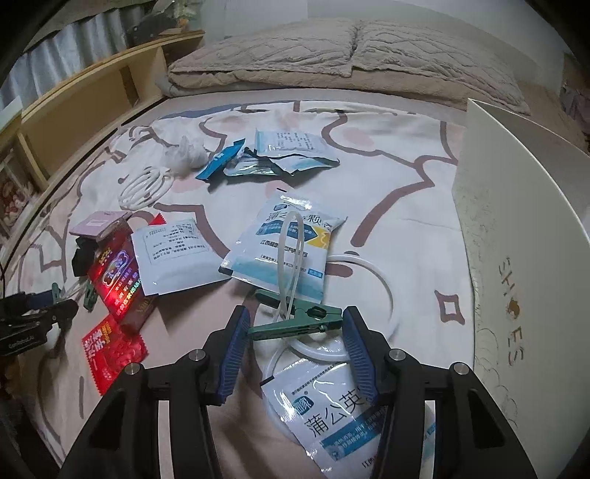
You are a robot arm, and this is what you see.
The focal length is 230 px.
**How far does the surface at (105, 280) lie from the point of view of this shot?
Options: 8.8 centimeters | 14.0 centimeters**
14.0 centimeters

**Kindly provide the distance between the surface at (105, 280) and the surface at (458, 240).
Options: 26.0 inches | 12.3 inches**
12.3 inches

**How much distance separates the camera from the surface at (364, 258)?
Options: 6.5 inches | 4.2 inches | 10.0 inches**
6.5 inches

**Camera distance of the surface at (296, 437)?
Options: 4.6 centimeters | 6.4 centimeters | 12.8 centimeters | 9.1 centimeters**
9.1 centimeters

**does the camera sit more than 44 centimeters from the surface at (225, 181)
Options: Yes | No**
No

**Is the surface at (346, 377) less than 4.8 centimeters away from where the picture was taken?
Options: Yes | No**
No

